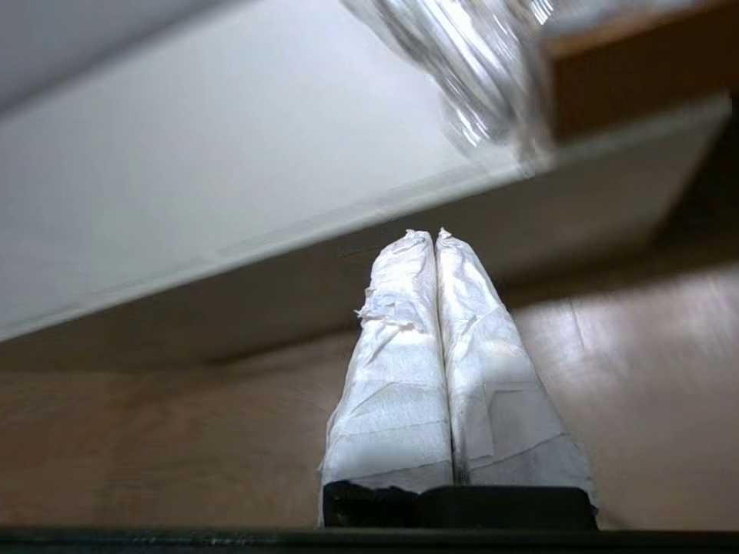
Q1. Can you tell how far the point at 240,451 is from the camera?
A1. Approx. 1.228 m

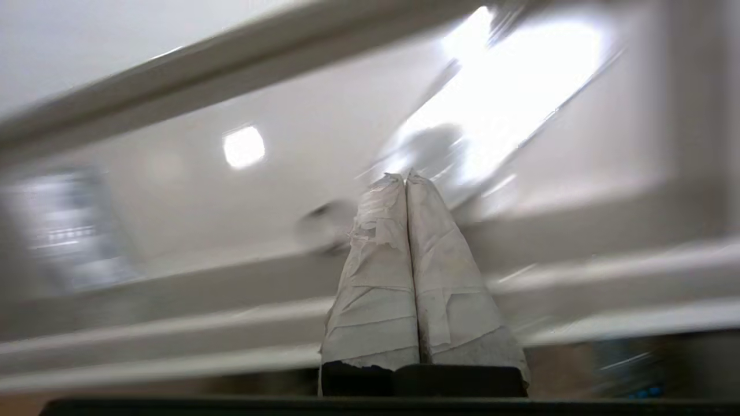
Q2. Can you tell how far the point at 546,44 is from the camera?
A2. Approx. 0.405 m

